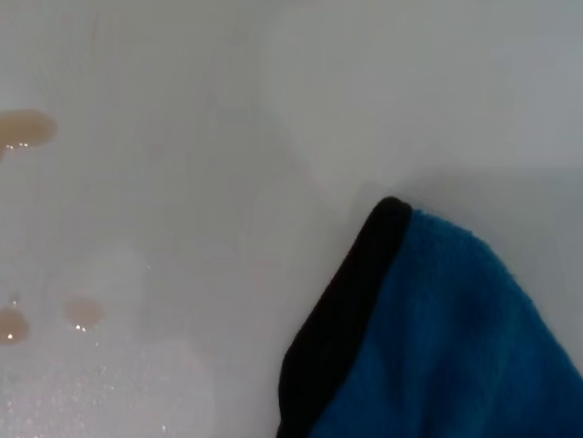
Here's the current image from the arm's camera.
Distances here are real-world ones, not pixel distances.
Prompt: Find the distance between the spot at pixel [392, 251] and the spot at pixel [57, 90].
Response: about 12.7 cm

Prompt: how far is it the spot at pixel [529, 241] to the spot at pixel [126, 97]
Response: about 14.9 cm

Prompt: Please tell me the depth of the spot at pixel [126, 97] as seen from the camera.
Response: about 20.8 cm

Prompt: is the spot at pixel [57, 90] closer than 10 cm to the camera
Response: no

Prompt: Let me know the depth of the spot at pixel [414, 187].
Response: about 21.4 cm

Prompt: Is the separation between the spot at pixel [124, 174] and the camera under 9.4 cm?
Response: no

